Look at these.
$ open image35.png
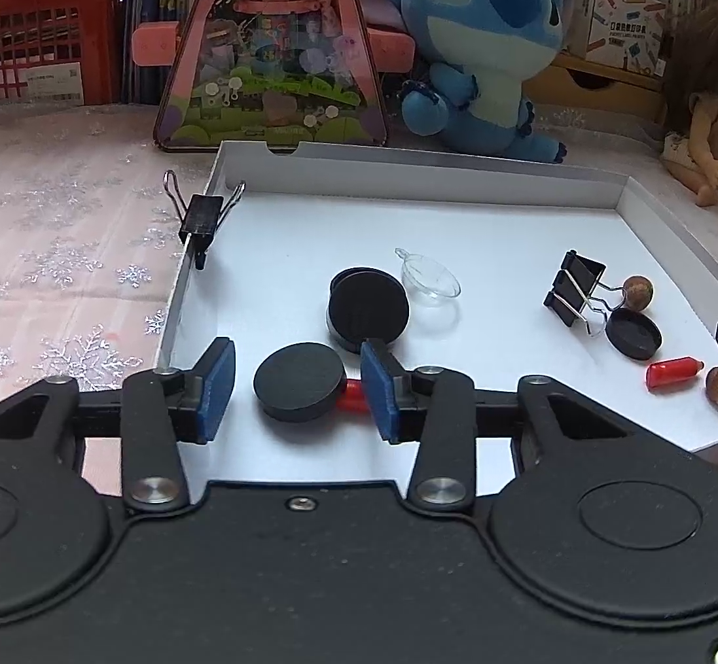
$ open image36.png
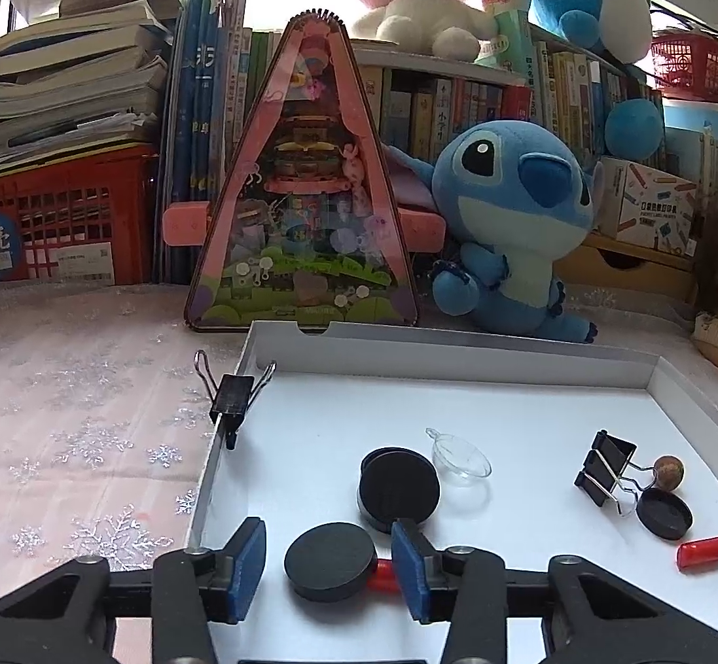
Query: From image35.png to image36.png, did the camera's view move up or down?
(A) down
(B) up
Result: (B) up
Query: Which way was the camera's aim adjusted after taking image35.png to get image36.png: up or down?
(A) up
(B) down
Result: (A) up
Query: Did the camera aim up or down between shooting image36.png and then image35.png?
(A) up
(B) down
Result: (B) down
